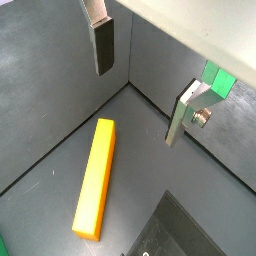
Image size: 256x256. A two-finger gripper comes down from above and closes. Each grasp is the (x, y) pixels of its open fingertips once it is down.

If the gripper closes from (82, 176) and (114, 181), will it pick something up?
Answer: Yes

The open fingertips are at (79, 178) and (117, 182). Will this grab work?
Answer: Yes

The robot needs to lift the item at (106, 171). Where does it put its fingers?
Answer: [[82, 174], [116, 183]]

